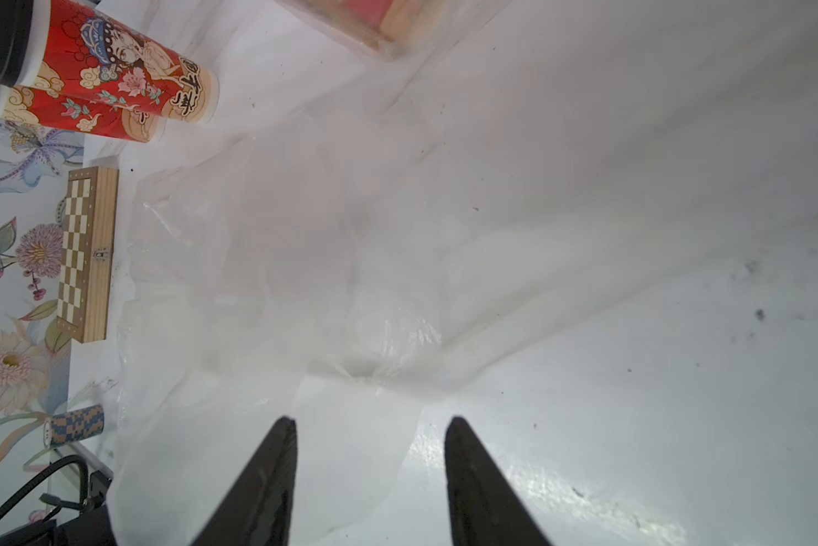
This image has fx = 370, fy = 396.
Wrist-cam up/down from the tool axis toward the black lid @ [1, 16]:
up
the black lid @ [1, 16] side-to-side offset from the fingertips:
274 mm left
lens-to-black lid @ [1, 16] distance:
274 mm
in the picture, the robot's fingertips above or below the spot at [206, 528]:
above
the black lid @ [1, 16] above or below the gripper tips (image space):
above
